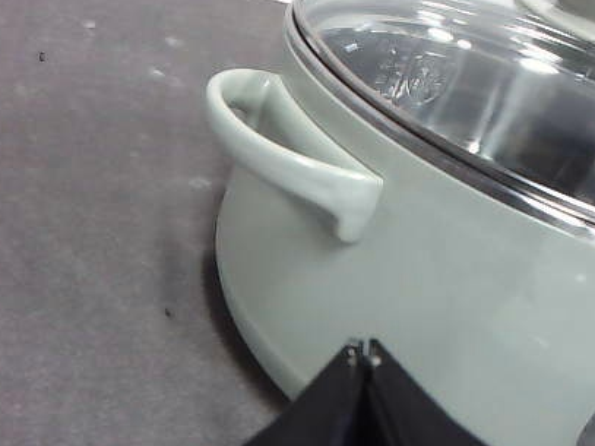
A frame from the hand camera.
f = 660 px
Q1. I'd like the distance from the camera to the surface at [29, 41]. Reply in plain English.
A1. The surface at [29, 41] lies at roughly 493 millimeters from the camera.

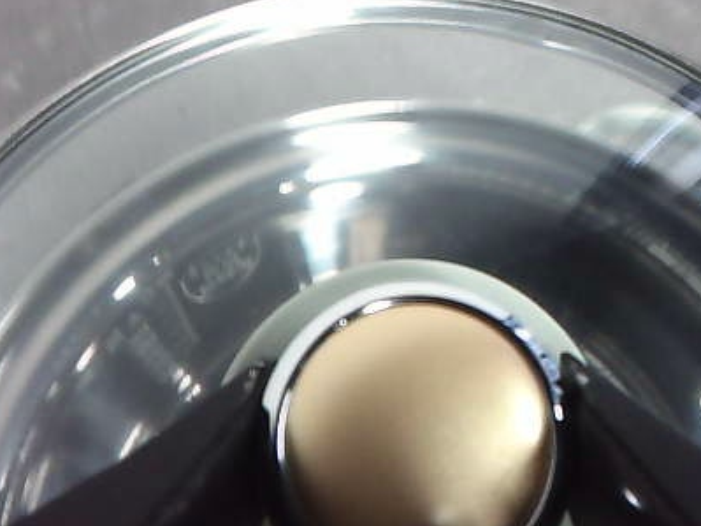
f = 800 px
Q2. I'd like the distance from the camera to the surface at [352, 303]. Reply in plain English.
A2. The surface at [352, 303] lies at roughly 113 millimeters from the camera.

